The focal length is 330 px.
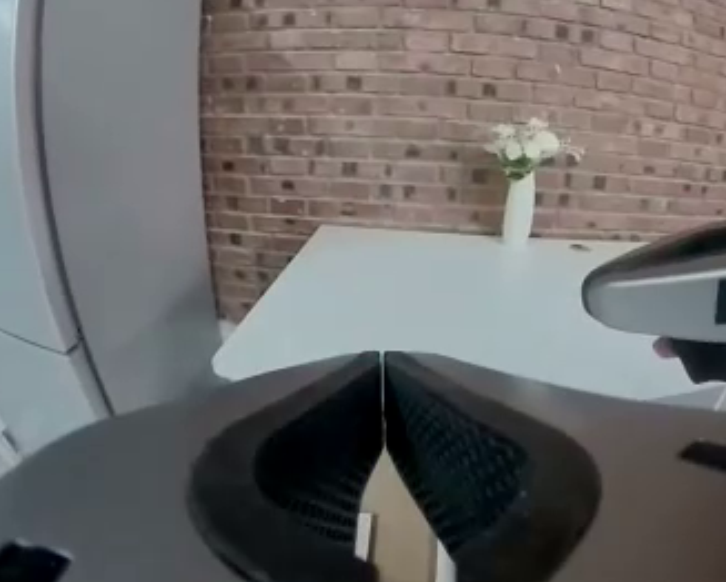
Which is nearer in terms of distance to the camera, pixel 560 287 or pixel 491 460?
pixel 491 460

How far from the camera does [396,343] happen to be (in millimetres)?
521

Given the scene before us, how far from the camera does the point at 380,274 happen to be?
0.716 m

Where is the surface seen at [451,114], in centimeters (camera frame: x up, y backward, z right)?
(45.7, -77.2, 23.5)

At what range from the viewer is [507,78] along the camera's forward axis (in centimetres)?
70.6

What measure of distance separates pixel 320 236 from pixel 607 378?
70.9 cm

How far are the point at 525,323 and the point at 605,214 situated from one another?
0.603 m

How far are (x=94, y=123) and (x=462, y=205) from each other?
0.886 meters

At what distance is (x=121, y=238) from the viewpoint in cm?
61.1

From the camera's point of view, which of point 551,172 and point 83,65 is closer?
point 83,65

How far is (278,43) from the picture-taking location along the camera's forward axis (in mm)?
725

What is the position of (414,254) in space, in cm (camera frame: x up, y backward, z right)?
(8.7, -81.1, 12.4)

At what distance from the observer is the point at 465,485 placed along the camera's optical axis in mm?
79

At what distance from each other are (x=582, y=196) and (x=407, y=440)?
1014 mm

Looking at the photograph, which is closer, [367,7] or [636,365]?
[636,365]

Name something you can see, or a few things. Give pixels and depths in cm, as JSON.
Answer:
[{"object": "desk", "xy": [434, 285], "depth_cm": 68.1}]

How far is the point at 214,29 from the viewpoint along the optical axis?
2.356 ft

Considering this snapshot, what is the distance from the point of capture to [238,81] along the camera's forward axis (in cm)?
78.7
